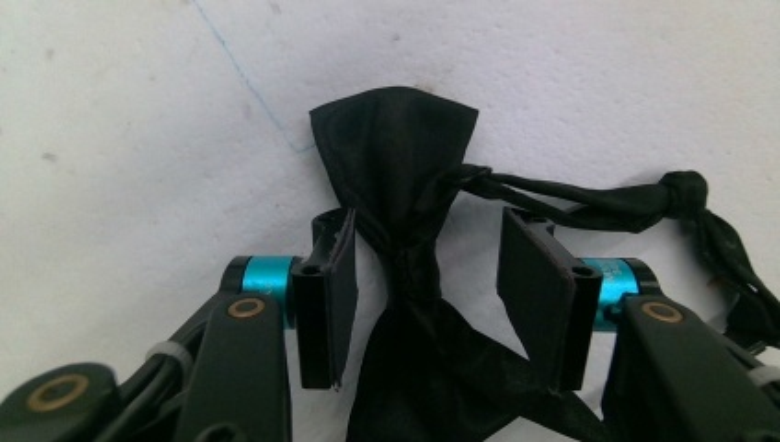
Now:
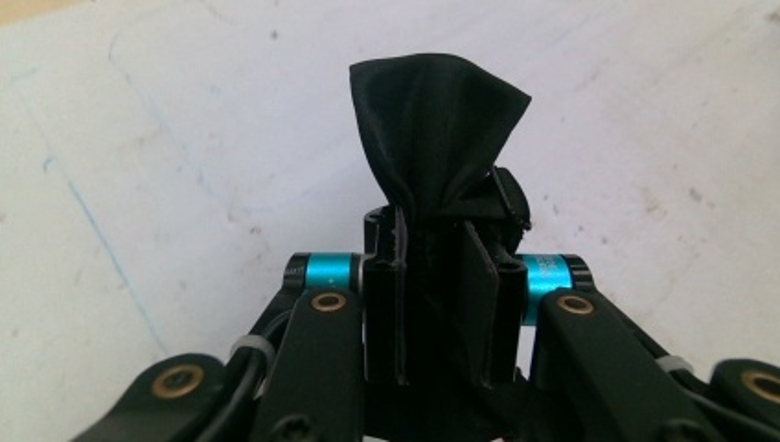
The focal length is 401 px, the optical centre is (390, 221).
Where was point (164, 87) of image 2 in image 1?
out of view
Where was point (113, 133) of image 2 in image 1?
out of view
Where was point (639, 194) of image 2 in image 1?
out of view
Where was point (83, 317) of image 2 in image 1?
[139, 43]
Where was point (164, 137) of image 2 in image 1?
out of view
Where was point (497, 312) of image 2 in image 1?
on the gripper
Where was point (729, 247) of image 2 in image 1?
out of view
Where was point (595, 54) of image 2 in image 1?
out of view
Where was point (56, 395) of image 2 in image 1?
[124, 143]
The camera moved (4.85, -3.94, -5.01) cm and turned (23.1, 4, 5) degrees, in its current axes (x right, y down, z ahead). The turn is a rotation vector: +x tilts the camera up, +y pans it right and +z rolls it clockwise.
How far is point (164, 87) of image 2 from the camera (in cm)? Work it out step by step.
Match in image 1: out of view, so can't triangulate
Estimated depth: about 23.8 cm
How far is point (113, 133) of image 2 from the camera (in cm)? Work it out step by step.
Match in image 1: out of view, so can't triangulate
Estimated depth: about 22.0 cm
